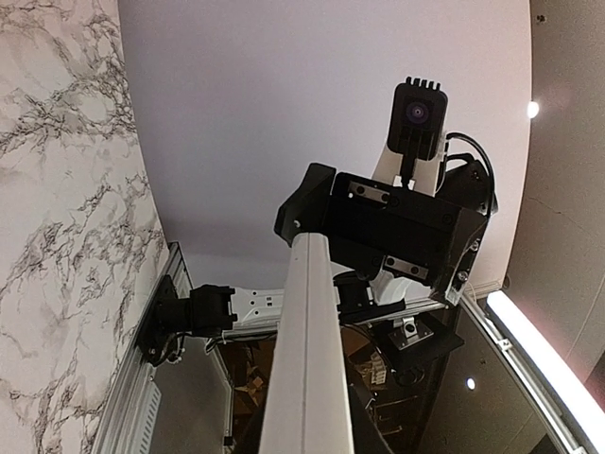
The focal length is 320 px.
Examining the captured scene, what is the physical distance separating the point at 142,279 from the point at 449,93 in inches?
28.77

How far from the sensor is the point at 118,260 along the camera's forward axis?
0.431 meters

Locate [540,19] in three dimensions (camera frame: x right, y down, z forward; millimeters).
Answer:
(1463, -1352, 1331)

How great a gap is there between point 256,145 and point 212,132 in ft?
0.311

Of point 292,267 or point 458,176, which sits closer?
point 292,267

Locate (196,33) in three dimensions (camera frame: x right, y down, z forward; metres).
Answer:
(-0.218, -0.387, 0.509)

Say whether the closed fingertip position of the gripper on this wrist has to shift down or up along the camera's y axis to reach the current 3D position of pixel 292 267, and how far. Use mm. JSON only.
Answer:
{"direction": "up", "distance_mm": 41}

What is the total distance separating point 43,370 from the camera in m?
0.224

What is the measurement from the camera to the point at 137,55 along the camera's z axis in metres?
0.499

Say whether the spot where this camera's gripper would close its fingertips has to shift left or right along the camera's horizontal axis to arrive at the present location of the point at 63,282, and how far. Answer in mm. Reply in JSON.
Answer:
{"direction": "left", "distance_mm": 283}

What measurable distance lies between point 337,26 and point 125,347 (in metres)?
0.684

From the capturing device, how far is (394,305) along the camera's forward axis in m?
0.549

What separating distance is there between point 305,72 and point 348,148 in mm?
182

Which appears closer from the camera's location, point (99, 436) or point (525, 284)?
point (99, 436)

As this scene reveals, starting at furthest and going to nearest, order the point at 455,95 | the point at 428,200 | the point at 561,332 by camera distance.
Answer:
the point at 561,332
the point at 455,95
the point at 428,200

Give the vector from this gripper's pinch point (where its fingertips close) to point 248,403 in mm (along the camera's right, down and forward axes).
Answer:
(-434, 1157, 1940)

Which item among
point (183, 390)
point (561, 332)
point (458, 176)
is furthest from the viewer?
point (561, 332)

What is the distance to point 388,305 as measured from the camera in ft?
1.813

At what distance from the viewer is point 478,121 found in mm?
654

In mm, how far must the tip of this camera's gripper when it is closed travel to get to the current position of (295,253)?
56

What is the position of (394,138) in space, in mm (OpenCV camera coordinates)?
(61, -67, 214)

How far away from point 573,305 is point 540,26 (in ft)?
5.898

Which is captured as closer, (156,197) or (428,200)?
(428,200)

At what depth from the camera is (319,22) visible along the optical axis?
53.5 centimetres

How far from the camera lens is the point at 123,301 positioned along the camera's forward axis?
425mm

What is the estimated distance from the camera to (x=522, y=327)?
604 millimetres

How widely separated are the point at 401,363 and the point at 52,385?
0.797 metres
